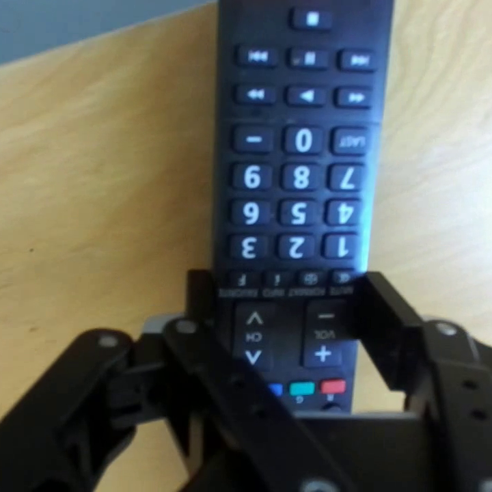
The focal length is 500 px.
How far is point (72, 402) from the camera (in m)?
0.10
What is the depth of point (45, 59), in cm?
16.5
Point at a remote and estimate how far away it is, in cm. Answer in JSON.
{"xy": [301, 46], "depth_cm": 13.8}
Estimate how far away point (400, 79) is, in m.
0.17
